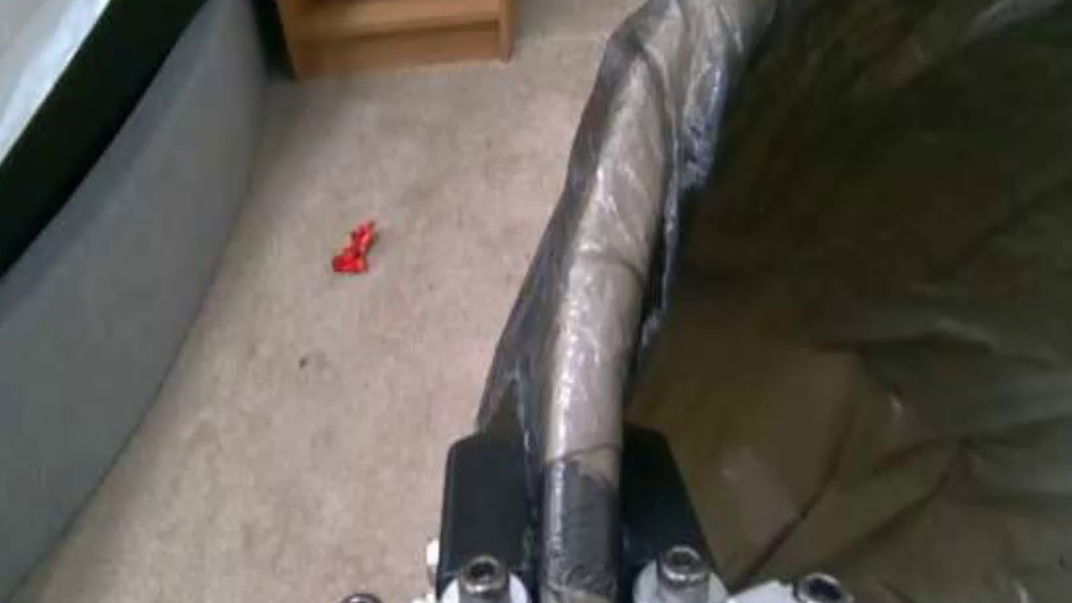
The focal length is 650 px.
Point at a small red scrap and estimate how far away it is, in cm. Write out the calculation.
Position in the image: (354, 259)
Endpoints: (347, 273), (360, 224)
Size in the image = sqrt((360 - 347)**2 + (273 - 224)**2) = 51 px
Physical size ~ 6.4 cm
Depth = focal length * physical size / size in the image = 650 * 6.4 / 51 = 81.6 cm
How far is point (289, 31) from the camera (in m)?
1.109
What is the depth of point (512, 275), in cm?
78.7
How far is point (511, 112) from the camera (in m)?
1.003
